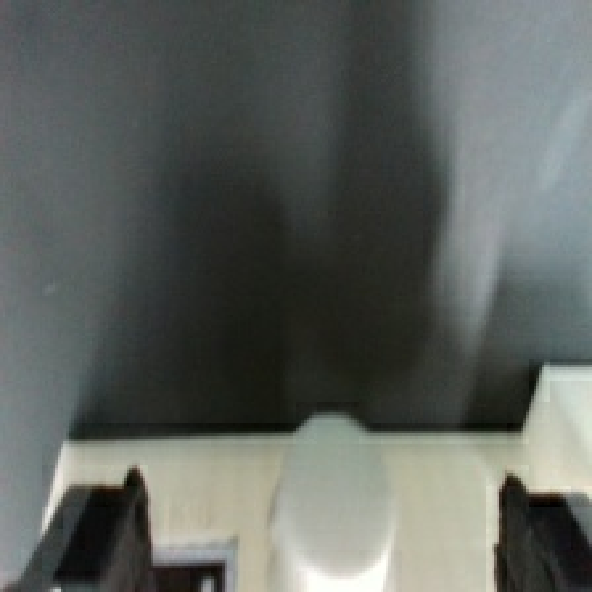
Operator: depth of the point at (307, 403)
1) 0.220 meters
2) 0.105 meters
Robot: 2
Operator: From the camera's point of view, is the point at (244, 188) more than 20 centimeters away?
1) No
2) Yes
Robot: 1
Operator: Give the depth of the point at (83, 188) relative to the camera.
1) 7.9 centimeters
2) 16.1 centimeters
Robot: 1
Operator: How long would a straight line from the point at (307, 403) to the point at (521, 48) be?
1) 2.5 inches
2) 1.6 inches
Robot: 1
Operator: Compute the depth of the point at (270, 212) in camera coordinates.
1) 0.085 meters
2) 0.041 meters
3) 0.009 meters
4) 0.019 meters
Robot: 1
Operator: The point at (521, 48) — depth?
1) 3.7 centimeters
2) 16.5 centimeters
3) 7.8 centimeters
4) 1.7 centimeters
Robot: 3
